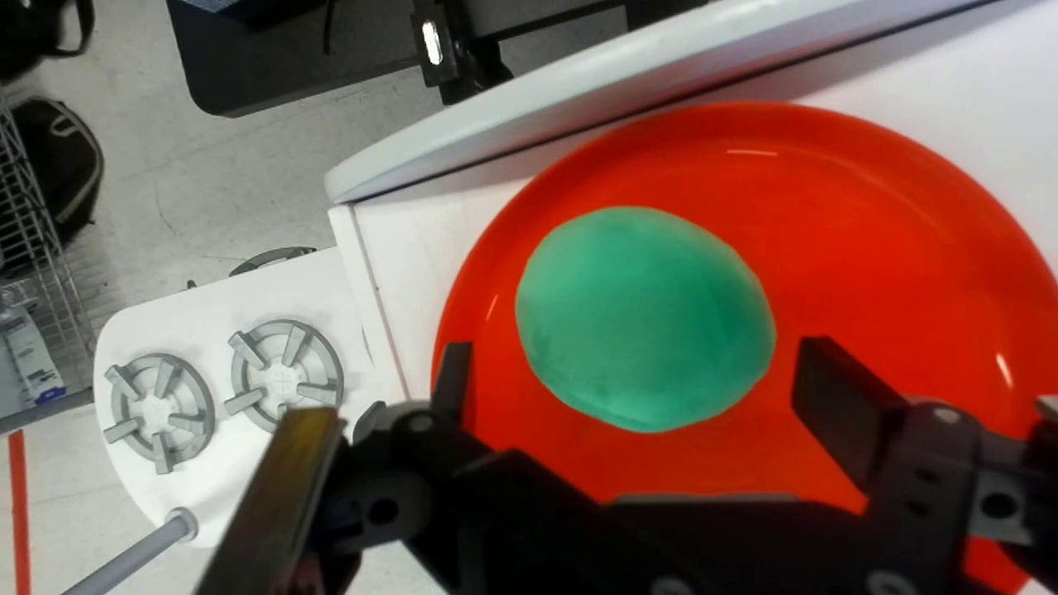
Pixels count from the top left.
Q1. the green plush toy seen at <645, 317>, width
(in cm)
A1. That'd be about 6.8 cm.

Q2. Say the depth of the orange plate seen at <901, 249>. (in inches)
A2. 7.0 in from the camera.

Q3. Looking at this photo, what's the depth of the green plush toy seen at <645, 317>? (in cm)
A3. The green plush toy seen at <645, 317> sits about 14.5 cm away.

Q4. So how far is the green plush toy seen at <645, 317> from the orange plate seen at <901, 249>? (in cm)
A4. About 8.9 cm apart.

